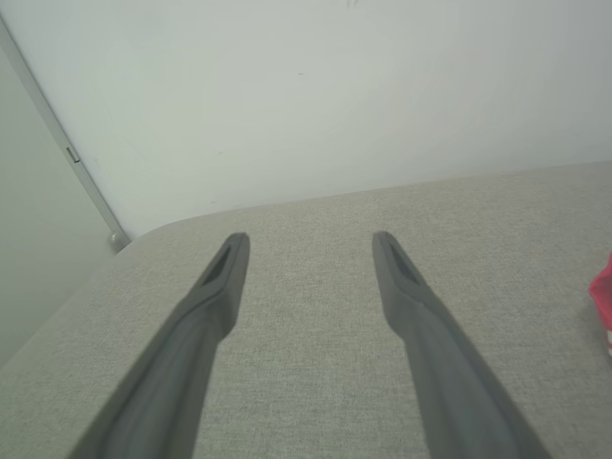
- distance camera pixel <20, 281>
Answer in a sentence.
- The range from the camera to pixel <20, 281> is 25 in.
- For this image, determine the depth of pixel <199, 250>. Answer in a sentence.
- Pixel <199, 250> sits 16 in from the camera.
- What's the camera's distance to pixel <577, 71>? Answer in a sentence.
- The z-distance from the camera to pixel <577, 71> is 19 in.
